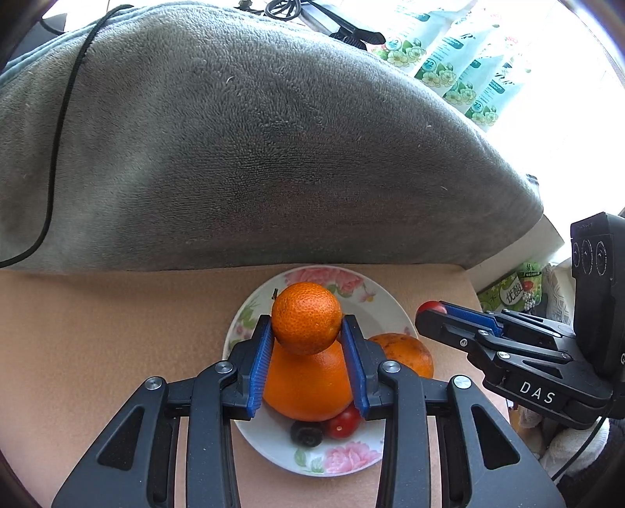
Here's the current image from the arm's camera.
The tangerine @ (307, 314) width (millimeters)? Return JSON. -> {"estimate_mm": 33}
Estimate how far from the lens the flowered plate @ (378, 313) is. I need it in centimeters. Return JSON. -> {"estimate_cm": 22.2}
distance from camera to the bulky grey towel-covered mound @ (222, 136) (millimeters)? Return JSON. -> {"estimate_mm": 84}
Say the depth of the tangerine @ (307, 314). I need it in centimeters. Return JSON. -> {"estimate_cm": 10.4}
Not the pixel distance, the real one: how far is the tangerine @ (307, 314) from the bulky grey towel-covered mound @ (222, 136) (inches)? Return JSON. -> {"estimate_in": 3.3}
